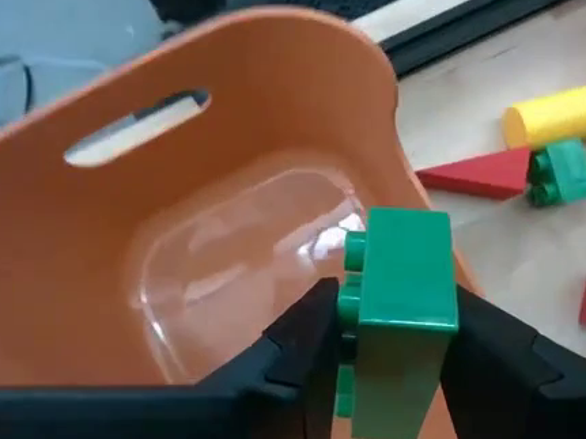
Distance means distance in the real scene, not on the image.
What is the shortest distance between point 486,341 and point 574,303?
216 millimetres

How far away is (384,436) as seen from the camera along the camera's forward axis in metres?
0.117

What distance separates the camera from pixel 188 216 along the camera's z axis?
26.5cm

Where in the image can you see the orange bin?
[216,276]

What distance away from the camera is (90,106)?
163 millimetres

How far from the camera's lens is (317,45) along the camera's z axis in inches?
5.96

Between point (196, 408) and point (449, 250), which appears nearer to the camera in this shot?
point (196, 408)

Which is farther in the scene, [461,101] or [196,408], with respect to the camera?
[461,101]

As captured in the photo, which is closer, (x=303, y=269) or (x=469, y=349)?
(x=469, y=349)

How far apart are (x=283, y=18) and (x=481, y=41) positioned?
16.4 cm

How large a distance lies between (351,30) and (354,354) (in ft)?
0.336

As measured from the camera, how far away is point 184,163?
0.221 meters

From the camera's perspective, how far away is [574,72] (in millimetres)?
249

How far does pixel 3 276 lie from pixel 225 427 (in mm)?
189

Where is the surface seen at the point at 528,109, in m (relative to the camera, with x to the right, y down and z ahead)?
(0.127, -0.060, 0.225)

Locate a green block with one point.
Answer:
(400,303)

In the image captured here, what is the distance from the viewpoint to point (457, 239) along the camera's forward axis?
0.249m

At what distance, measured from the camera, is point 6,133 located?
16.0cm

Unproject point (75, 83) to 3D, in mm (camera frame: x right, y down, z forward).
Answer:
(-568, -358, 1228)
